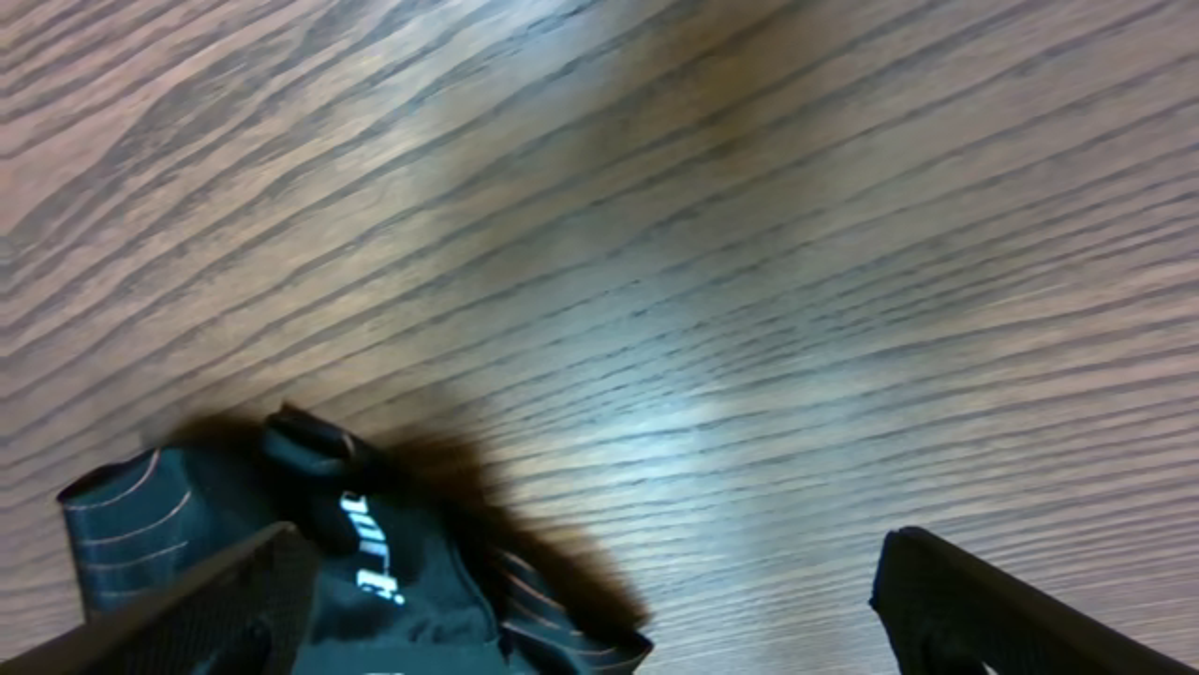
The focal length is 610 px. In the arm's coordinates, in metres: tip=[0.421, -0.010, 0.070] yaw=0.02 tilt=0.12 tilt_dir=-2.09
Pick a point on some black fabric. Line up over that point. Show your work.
Black fabric: pixel (405, 615)
Spot straight below the gripper: (613, 321)
Offset right in the picture: about -0.059 m
Offset up in the picture: about -0.087 m
Picture right, in the arm's axes = (cos(yaw), sin(yaw)) = (cos(0.02), sin(0.02)) = (1.000, 0.020)
Picture up, in the arm's axes = (-sin(yaw), cos(yaw)) = (-0.020, 1.000)
Move = offset right * picture right + offset up * picture up = -0.059 * (1.000, 0.020) + (-0.087) * (-0.020, 1.000) = (-0.057, -0.088) m
New position = tip + move = (0.421, -0.010) + (-0.057, -0.088) = (0.364, -0.098) m
Distance to move = sqrt((-0.057)^2 + (-0.088)^2) = 0.105 m
Already lined up (within 0.02 m)? 0.105 >= 0.02, so no
